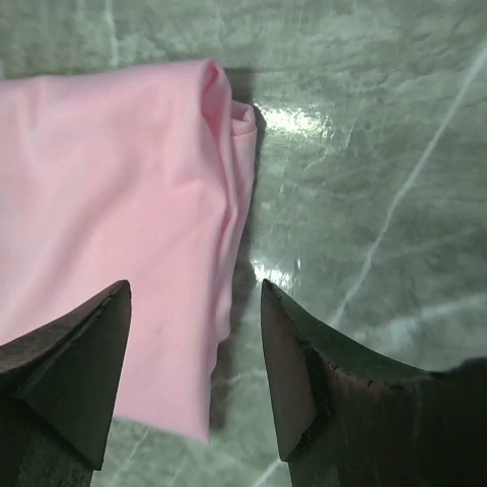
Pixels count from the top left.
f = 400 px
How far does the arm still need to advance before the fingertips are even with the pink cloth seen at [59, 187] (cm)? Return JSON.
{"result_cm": 9.2}

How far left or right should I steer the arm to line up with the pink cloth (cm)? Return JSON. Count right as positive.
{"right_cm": -8.3}

